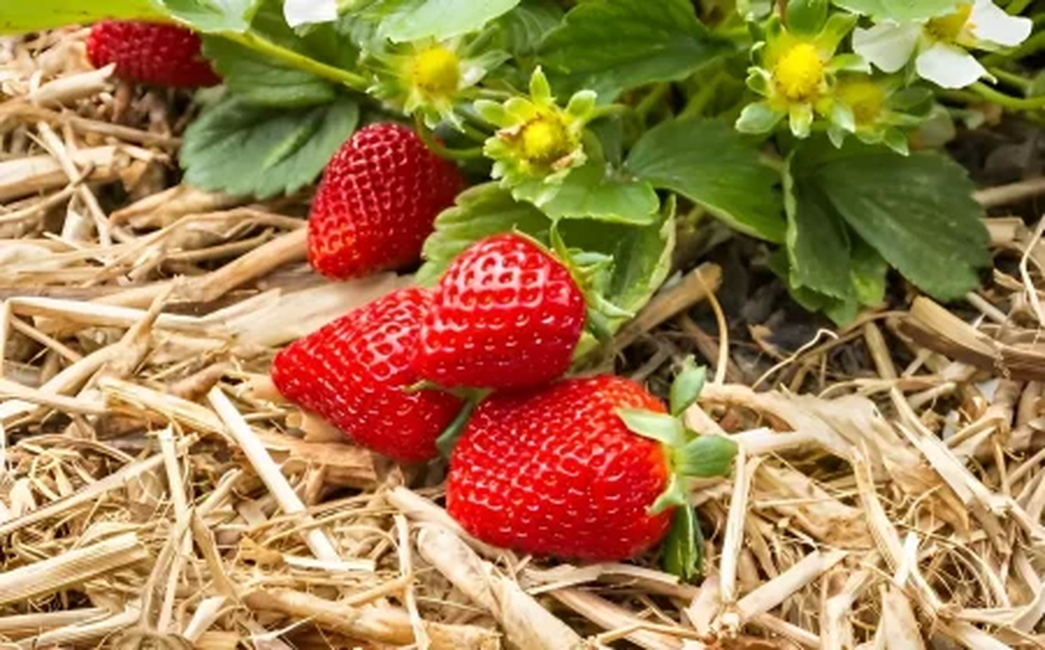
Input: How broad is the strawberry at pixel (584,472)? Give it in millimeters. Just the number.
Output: 30
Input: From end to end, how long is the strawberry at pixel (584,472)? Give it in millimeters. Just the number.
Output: 46
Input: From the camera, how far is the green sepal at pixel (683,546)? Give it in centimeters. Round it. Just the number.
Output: 38
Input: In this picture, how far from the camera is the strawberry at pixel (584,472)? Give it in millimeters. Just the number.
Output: 367
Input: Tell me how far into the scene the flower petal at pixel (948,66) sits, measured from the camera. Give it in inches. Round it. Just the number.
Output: 16
